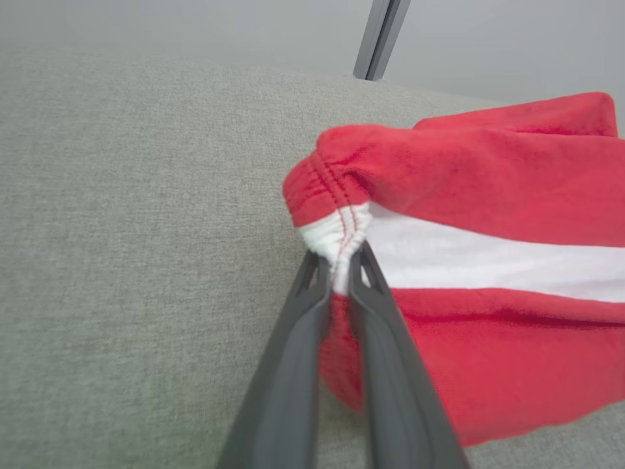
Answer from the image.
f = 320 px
depth of point x=624, y=210
I need it in cm.
16.1 cm
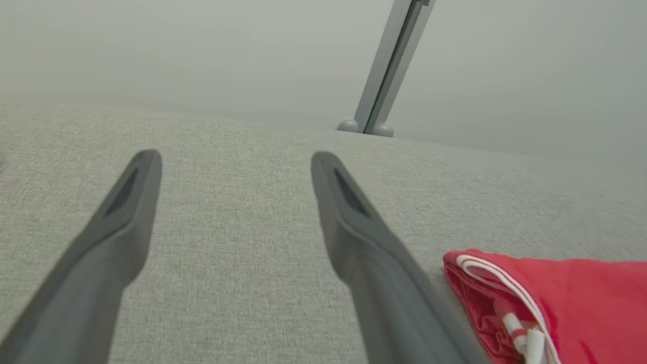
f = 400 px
depth of point x=370, y=131
I need it in cm.
80.7 cm
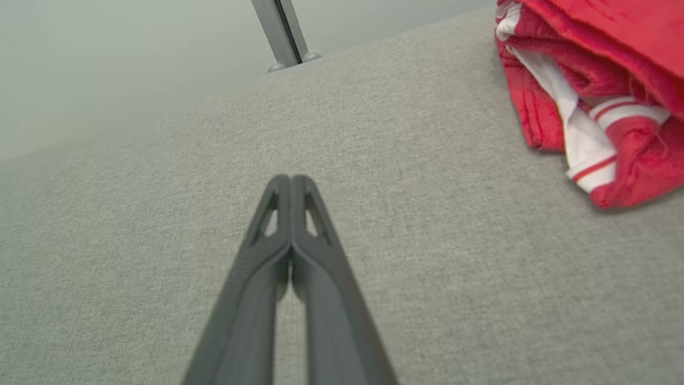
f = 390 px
depth of point x=654, y=37
I need it in cm.
18.3 cm
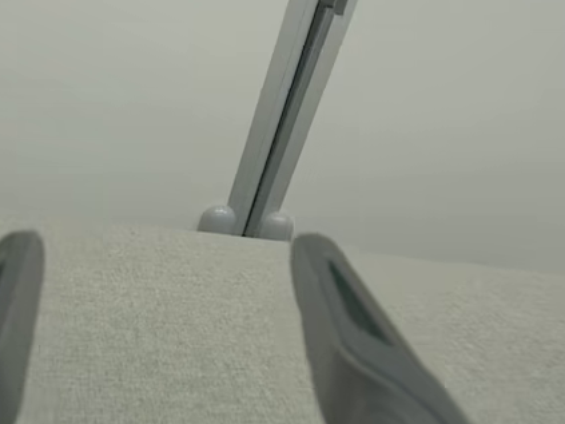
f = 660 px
depth of point x=378, y=380
I need it in cm.
7.8 cm
